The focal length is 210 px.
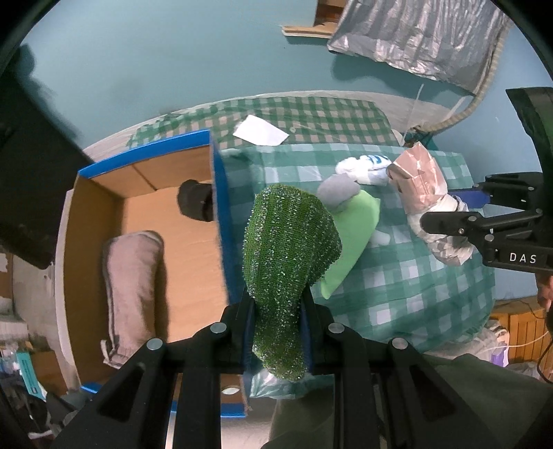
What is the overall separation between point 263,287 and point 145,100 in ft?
3.00

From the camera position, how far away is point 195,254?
0.949 feet

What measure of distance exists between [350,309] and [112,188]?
1.382 ft

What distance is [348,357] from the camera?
0.198 feet

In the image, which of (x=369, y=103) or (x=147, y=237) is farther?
(x=369, y=103)

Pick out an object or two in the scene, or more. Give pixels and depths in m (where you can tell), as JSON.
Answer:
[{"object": "folded beige-grey garment", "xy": [135, 276], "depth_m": 0.238}, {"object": "blue cardboard box", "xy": [218, 193], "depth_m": 0.211}, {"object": "silver plastic sheet", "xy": [422, 38]}, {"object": "glittery green scrub cloth", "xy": [290, 249], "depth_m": 0.103}]

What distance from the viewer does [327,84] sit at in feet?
2.39

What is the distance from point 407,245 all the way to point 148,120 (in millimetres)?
1020

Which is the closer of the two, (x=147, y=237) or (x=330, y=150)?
(x=147, y=237)

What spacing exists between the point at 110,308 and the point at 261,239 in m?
0.28

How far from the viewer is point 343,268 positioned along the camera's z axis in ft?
0.93

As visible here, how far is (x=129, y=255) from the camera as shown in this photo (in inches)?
9.97

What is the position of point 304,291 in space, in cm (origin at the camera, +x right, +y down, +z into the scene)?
(1.5, 3.0, 10.5)

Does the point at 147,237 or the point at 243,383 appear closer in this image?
the point at 243,383

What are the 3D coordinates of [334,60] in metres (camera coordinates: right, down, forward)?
(0.232, -0.675, 0.603)

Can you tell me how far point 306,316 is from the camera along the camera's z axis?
0.291 ft

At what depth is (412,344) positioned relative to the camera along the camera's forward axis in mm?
256

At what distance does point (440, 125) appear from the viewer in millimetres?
875
